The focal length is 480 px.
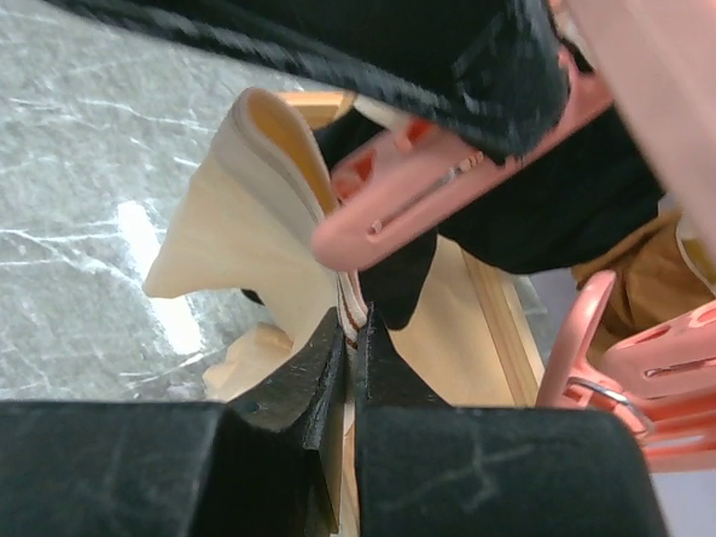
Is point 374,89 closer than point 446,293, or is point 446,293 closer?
point 374,89

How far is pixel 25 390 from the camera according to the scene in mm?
377

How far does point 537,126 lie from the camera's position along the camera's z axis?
3.05 inches

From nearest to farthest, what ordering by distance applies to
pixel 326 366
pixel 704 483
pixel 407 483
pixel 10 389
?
pixel 407 483
pixel 326 366
pixel 10 389
pixel 704 483

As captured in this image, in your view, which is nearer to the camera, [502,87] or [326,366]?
[502,87]

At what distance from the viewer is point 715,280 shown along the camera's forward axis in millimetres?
327

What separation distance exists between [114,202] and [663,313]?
0.481 m

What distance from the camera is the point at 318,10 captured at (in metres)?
0.071

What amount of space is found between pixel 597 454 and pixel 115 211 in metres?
0.482

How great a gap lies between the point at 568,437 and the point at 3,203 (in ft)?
1.648

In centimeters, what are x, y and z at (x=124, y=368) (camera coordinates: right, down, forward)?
(-19.6, 8.4, 40.5)

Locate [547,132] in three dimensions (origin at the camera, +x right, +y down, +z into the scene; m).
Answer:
(0.032, -0.023, 0.079)

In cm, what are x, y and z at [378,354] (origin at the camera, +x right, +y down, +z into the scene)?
(0.4, 1.8, 10.3)

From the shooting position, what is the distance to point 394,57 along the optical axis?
0.244 feet

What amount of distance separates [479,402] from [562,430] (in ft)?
1.655

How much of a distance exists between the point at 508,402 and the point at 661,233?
255 millimetres

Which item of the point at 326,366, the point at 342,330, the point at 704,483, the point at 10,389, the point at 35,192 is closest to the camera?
the point at 326,366

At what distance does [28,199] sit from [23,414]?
474 millimetres

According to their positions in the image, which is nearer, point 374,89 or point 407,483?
point 407,483

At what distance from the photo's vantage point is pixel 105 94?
0.475m

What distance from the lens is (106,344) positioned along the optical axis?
406mm

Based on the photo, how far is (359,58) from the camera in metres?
0.075

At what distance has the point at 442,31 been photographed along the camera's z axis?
2.79 inches
